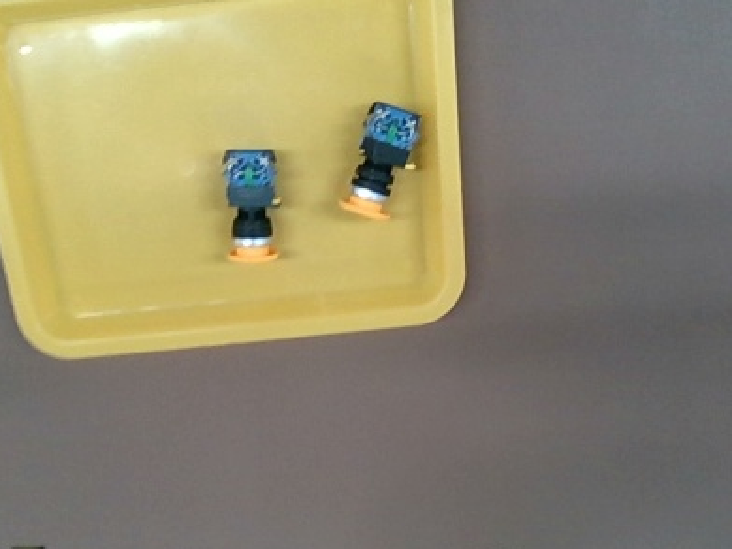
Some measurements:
Could you tell me how far apart the point at 418,448 and the point at 241,51 really are? Roughly is fine. Write numbers in words.
Answer: thirty-four centimetres
Distance of the point at 625,294 from the lens? Roughly is fine. Write numbers in words.
Answer: fifty-eight centimetres
Need depth of the point at 418,448 from the camera. Roughly is fine. Write numbers in words.
Answer: sixty centimetres
what's the real distance the point at 625,294 to the point at 426,104
Roughly is fine. Write numbers in words.
Answer: twenty-one centimetres
From the camera, how far is the point at 725,94? Roughly is fine. Write numbers in words.
Answer: fifty-four centimetres
Range to the point at 426,104? Roughly is fine. Write numbers in words.
Answer: fifty-two centimetres
